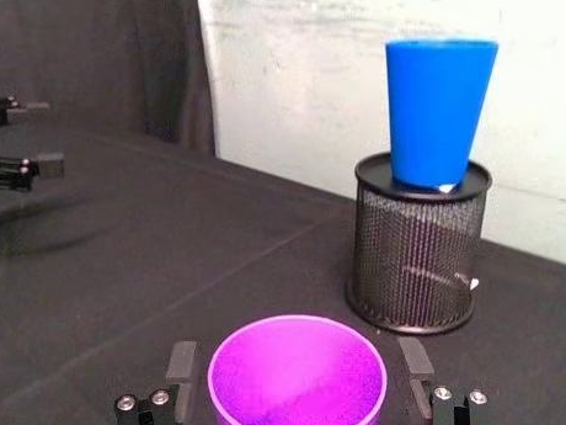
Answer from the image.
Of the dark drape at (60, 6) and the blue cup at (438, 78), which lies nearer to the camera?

blue cup

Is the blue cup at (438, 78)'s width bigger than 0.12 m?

No.

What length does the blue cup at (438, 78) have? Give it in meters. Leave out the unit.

0.085

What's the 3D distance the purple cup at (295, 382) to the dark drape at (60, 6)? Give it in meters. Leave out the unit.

0.821

